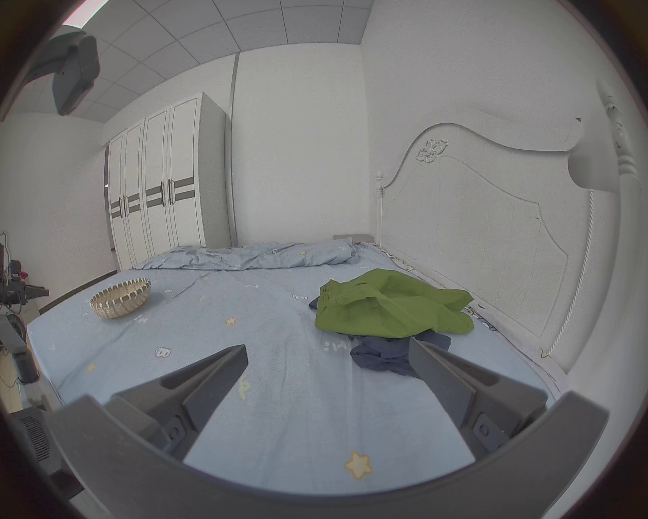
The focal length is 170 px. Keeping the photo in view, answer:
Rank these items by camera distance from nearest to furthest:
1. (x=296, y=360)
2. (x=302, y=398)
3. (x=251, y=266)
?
(x=302, y=398), (x=296, y=360), (x=251, y=266)

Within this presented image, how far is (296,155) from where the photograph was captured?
168.6 cm

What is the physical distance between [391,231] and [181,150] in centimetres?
192.0

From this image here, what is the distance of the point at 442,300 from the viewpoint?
0.35m

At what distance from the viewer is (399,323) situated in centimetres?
27.8

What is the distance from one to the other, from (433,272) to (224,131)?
2.34 metres

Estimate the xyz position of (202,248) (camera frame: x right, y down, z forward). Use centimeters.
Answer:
(-87.3, -8.3, 110.8)

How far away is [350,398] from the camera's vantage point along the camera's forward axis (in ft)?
0.78

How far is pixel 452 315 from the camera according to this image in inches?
12.84

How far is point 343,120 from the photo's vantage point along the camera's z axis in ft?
5.16

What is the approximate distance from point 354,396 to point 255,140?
2205mm

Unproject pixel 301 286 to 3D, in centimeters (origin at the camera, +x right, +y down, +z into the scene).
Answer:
(-8.5, 10.1, 67.3)

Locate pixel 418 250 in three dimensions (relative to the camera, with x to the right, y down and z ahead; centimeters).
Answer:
(46.2, -4.6, 78.6)

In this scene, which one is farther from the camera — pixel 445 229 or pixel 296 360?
pixel 445 229

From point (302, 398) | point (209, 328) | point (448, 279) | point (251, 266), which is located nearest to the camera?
point (302, 398)

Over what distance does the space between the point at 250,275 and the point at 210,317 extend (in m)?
0.35

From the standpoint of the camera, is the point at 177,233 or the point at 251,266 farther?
the point at 177,233

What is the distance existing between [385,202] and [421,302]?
3.320 feet

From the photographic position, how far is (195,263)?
0.92 meters

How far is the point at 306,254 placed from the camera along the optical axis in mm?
936

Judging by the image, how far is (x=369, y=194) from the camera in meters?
1.82

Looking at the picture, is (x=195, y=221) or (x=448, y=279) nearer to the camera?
(x=448, y=279)

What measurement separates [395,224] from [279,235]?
4.221ft
